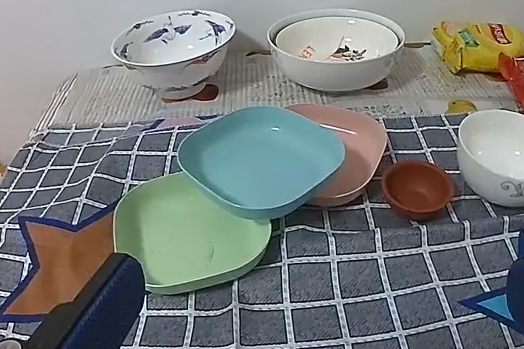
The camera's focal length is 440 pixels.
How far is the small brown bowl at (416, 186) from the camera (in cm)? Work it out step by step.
Real span ≈ 6.8 cm
Edges: (393, 164), (440, 211)
Span in pixels = √((440 − 393)² + (211 − 164)²) = 66 px
Distance = focal length × real span / span in pixels = 440 × 6.8 / 66 = 45.3 cm
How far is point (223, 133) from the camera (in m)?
0.450
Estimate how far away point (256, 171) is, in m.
0.422
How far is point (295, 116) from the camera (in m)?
0.458
